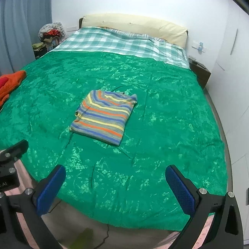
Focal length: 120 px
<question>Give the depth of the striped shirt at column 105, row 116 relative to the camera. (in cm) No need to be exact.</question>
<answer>44 cm</answer>
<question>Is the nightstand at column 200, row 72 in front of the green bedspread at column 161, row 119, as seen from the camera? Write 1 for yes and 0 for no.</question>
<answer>0</answer>
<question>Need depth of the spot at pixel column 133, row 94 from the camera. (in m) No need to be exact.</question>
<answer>0.53 m</answer>
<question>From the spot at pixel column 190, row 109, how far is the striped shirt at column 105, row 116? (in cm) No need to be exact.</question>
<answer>43 cm</answer>
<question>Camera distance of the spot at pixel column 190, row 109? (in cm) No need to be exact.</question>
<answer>54 cm</answer>
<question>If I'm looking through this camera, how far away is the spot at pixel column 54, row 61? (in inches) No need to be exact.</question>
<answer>35 in</answer>
